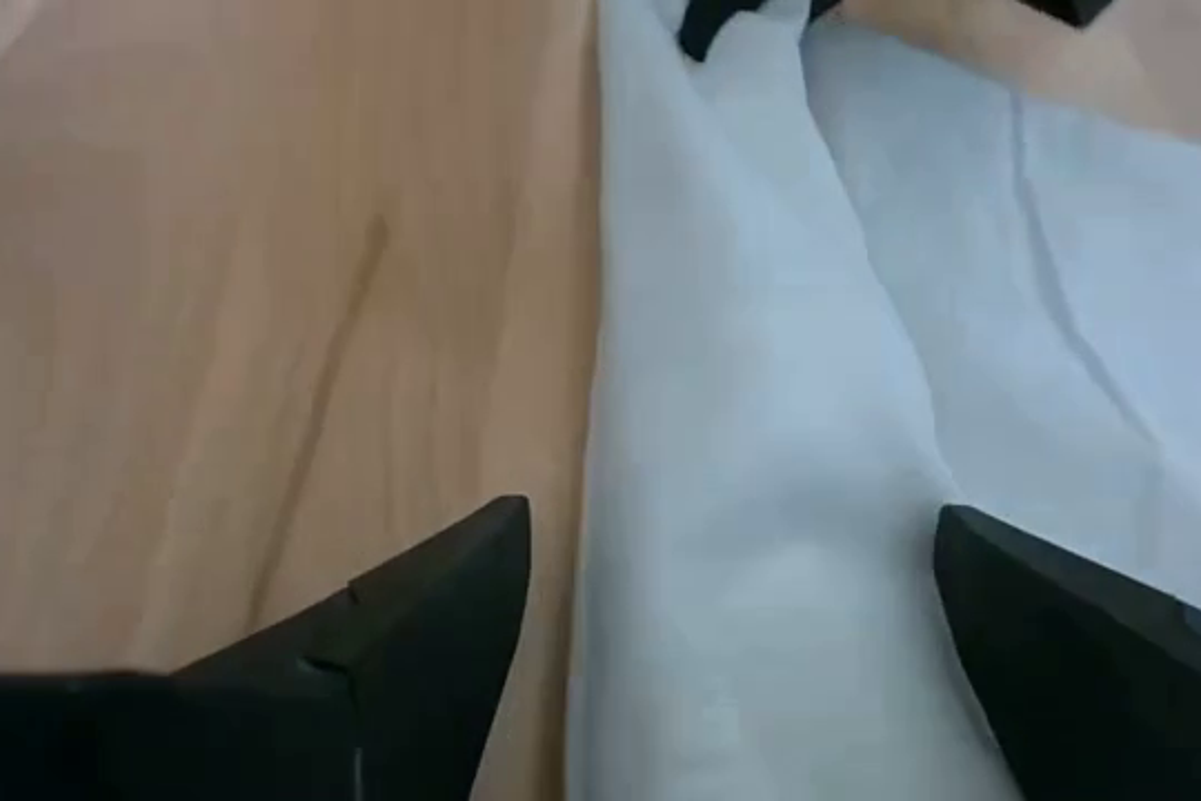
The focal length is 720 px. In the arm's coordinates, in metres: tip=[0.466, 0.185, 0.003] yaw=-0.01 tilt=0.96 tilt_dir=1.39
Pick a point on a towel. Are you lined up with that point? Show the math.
Towel: pixel (801, 446)
Going straight down, the gripper lands at: (738, 531)
Gap right in the image ≈ 0.011 m
Gap up in the image ≈ 0.014 m
Image right, in the arm's axes = (cos(yaw), sin(yaw)) = (cos(-0.01), sin(-0.01)) = (1.000, -0.010)
Image up, in the arm's axes = (-sin(yaw), cos(yaw)) = (0.010, 1.000)
Move = gap right × image right + gap up × image up = 0.011 × (1.000, -0.010) + 0.014 × (0.010, 1.000) = (0.011, 0.014) m
New position = tip + move = (0.466, 0.185) + (0.011, 0.014) = (0.477, 0.199) m
Distance to move = √(0.011² + 0.014²) = 0.018 m
Lined up (within 0.02 m)? 0.018 < 0.02, so yes
